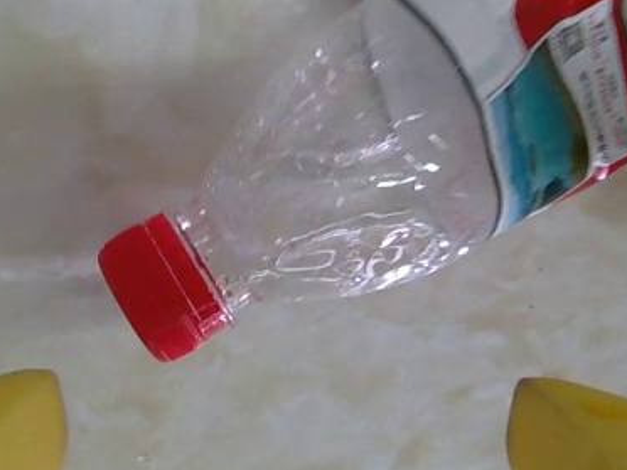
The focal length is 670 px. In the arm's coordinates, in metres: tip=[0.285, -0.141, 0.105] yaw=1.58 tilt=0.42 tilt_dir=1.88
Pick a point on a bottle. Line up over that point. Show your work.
Bottle: at (428, 160)
Spot straight below the gripper: (180, 237)
Gap right in the image ≈ 0.061 m
Gap up in the image ≈ 0.011 m
Image right, in the arm's axes = (cos(yaw), sin(yaw)) = (cos(1.58), sin(1.58)) = (-0.009, 1.000)
Image up, in the arm's axes = (-sin(yaw), cos(yaw)) = (-1.000, -0.009)
Move = gap right × image right + gap up × image up = 0.061 × (-0.009, 1.000) + 0.011 × (-1.000, -0.009) = (-0.012, 0.061) m
Target = tip + move = (0.285, -0.141) + (-0.012, 0.061) = (0.273, -0.080) m
Distance to move = √((-0.012)² + 0.061²) = 0.062 m
Lined up before the move (within 0.02 m)? 0.062 ≥ 0.02, so no
